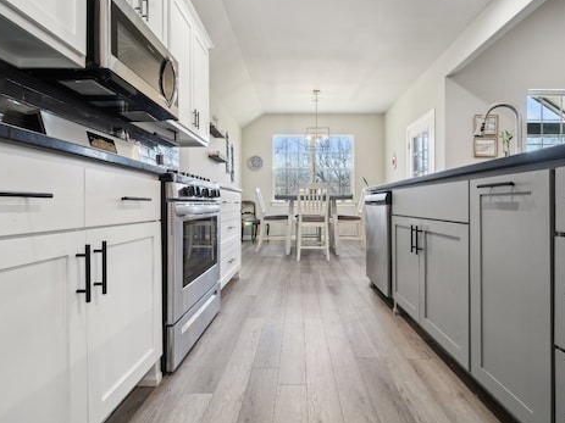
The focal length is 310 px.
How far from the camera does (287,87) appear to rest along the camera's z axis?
17.2 ft

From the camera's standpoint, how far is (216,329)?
1859mm

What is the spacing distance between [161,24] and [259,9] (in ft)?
5.27

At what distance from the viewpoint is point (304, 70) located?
14.9ft

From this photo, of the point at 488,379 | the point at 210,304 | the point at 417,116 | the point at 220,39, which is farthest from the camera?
the point at 417,116

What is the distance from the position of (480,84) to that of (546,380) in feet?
13.8

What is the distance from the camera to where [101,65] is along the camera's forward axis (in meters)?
1.32

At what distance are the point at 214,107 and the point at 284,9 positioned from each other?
1865 mm

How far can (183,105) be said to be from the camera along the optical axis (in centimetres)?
232

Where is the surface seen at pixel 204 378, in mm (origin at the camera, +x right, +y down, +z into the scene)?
(-326, 709, 1349)

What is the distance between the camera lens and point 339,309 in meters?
2.16

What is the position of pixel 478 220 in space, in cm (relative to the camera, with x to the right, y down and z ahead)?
(73, 3, 109)

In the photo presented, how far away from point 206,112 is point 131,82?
4.52ft

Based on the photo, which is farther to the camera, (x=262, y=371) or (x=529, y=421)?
(x=262, y=371)

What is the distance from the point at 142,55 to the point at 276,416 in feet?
5.78

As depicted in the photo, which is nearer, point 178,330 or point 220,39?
point 178,330

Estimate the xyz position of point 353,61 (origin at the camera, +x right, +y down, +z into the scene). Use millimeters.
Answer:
(1016, -2134, 4228)

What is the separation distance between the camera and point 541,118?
12.8 feet

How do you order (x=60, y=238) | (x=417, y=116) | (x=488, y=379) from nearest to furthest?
(x=60, y=238), (x=488, y=379), (x=417, y=116)

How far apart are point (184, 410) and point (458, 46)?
4.38 meters

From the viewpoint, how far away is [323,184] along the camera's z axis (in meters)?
4.24

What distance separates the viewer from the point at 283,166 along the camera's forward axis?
22.6ft

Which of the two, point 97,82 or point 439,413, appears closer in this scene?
point 439,413
